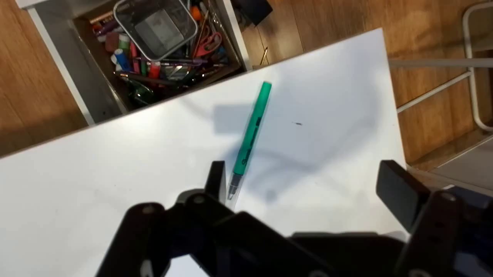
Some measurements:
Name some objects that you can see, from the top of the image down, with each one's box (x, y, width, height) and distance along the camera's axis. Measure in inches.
clear plastic container: [113, 0, 85, 60], 20.9 in
white drawer: [16, 0, 236, 125], 21.9 in
red scissors: [195, 26, 27, 31], 22.8 in
blue marker: [114, 49, 18, 23], 20.9 in
green marker pen: [228, 82, 44, 118], 10.8 in

